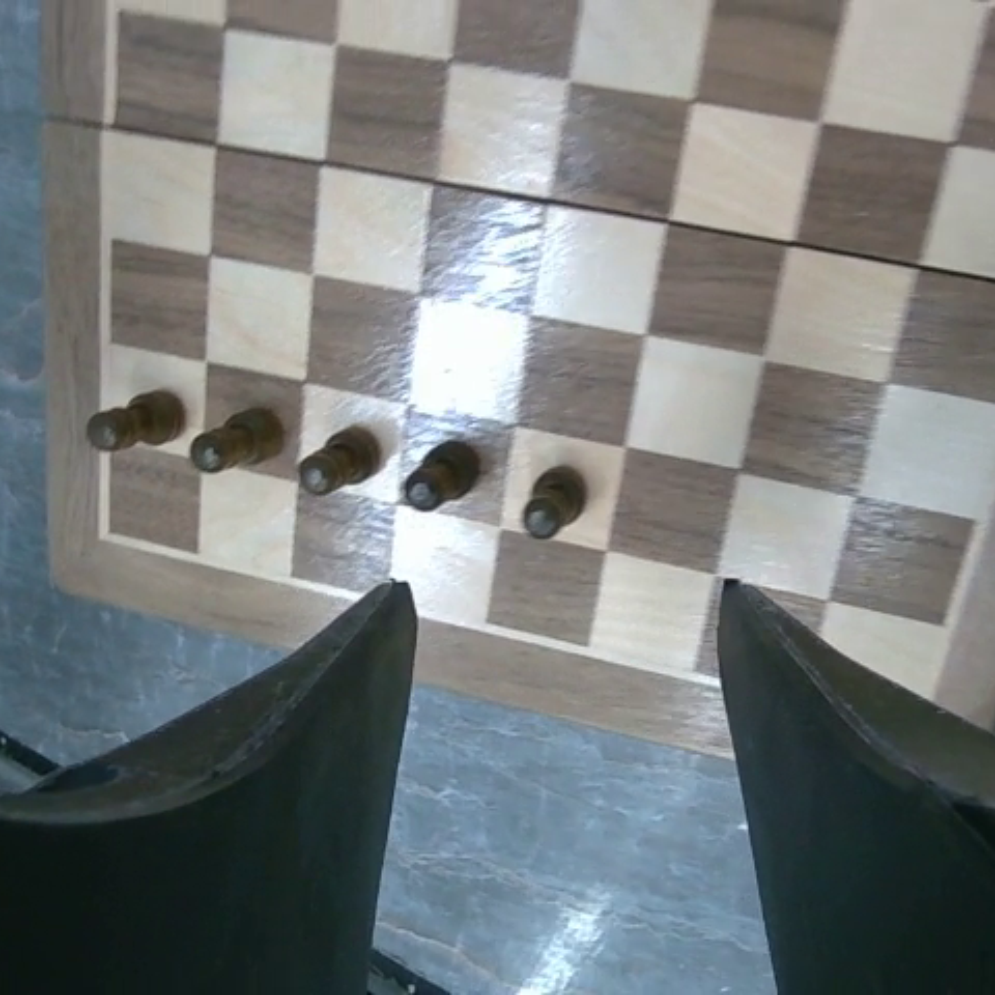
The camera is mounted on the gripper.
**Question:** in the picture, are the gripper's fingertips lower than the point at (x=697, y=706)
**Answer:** No.

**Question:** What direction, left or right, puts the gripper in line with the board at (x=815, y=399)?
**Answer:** Right.

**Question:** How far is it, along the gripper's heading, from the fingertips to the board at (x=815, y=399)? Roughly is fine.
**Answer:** 0.08 m.

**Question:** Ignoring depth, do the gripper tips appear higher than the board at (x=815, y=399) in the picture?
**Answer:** No.

